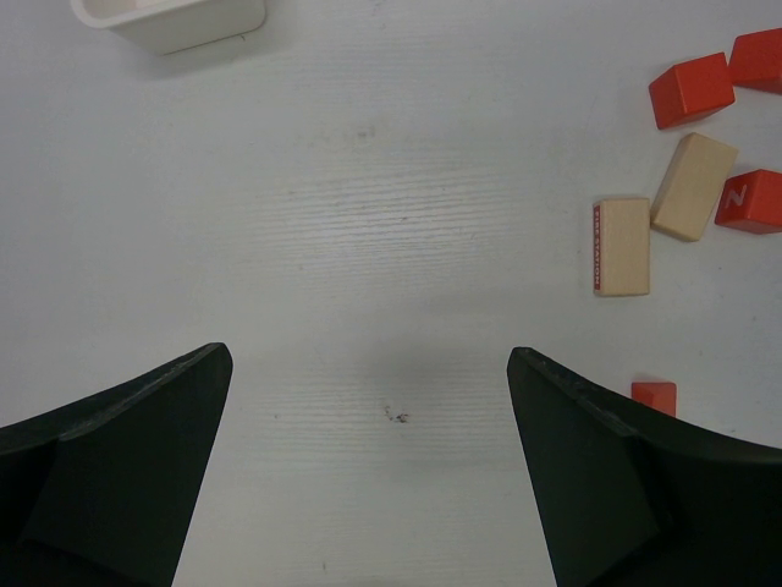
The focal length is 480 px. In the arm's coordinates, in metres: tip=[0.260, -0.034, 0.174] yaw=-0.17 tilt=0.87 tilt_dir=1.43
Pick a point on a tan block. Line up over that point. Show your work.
Tan block: pixel (701, 164)
Where the gripper would land: (387, 322)
Offset right in the image ≈ 0.190 m
Offset up in the image ≈ 0.099 m
Image right, in the arm's axes = (cos(yaw), sin(yaw)) = (cos(-0.17), sin(-0.17)) = (0.986, -0.169)
Image up, in the arm's axes = (-sin(yaw), cos(yaw)) = (0.169, 0.986)
Move = offset right × image right + offset up × image up = 0.190 × (0.986, -0.169) + 0.099 × (0.169, 0.986) = (0.204, 0.066) m
New position = tip + move = (0.260, -0.034) + (0.204, 0.066) = (0.464, 0.032) m
Distance to move = √(0.204² + 0.066²) = 0.214 m
Already lined up (within 0.02 m)? 0.214 ≥ 0.02, so no
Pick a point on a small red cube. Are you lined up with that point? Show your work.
Small red cube: pixel (697, 88)
Where the gripper would land: (387, 322)
Offset right in the image ≈ 0.176 m
Offset up in the image ≈ 0.137 m
Image right, in the arm's axes = (cos(yaw), sin(yaw)) = (cos(-0.17), sin(-0.17)) = (0.986, -0.169)
Image up, in the arm's axes = (-sin(yaw), cos(yaw)) = (0.169, 0.986)
Move = offset right × image right + offset up × image up = 0.176 × (0.986, -0.169) + 0.137 × (0.169, 0.986) = (0.197, 0.105) m
New position = tip + move = (0.260, -0.034) + (0.197, 0.105) = (0.457, 0.071) m
Distance to move = √(0.197² + 0.105²) = 0.223 m
Lined up (within 0.02 m)? 0.223 ≥ 0.02, so no
